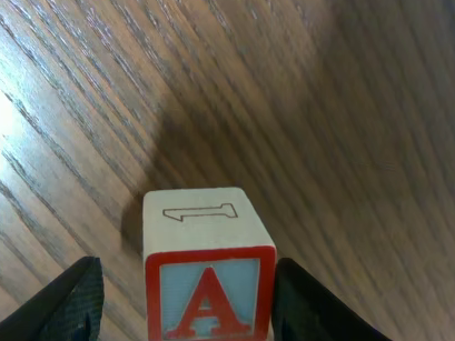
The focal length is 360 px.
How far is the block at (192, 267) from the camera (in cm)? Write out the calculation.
Physical size ~ 2.9 cm
Endpoints: (145, 269), (274, 265)
Size in the image = sqrt((274 - 145)**2 + (269 - 265)**2) = 129 px
Distance = focal length * physical size / size in the image = 360 * 2.9 / 129 = 8.1 cm
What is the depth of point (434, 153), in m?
0.116
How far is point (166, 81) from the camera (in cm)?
9.8
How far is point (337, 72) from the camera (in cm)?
10.3
